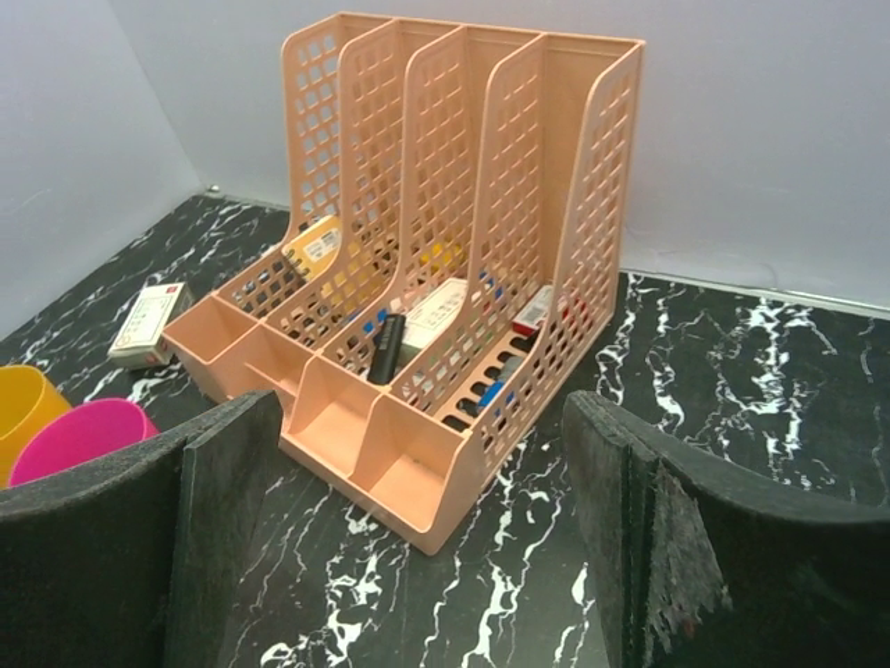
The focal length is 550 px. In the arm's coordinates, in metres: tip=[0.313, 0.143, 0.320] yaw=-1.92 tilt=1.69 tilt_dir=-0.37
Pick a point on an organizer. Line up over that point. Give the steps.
Organizer: at (445, 279)
Where the gripper would land: below the picture
Offset right in the picture ≈ -0.016 m
Offset up in the picture ≈ 0.375 m
Picture right, in the arm's axes = (cos(yaw), sin(yaw)) = (cos(-1.92), sin(-1.92)) = (-0.342, -0.940)
Picture up, in the arm's axes = (-sin(yaw), cos(yaw)) = (0.940, -0.342)
Move = offset right × picture right + offset up × picture up = -0.016 × (-0.342, -0.940) + 0.375 × (0.940, -0.342) = (0.358, -0.113) m
New position = tip + move = (0.313, 0.143) + (0.358, -0.113) = (0.671, 0.030) m
Length of the move = √(0.358² + (-0.113)²) = 0.375 m
Lined up to begin with (within 0.02 m)? 0.375 ≥ 0.02, so no
